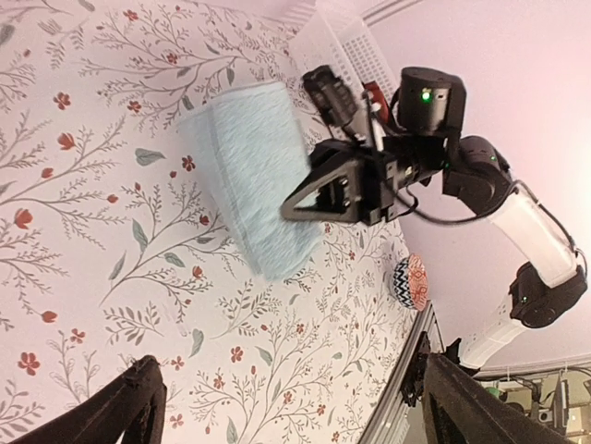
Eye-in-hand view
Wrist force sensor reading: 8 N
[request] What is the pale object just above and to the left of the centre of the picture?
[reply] It is a folded light blue cloth.
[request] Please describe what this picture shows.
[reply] A white and black robotic arm with a black gripper is at a folded pale blue cloth on a surface covered with a floral pattern, with parts of another gripper visible at the bottom edge.
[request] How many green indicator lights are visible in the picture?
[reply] There is one green indicator light visible.
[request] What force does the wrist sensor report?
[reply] The wrist sensor reports a force of 8 N.
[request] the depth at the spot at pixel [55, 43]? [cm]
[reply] 20.6 centimetres.
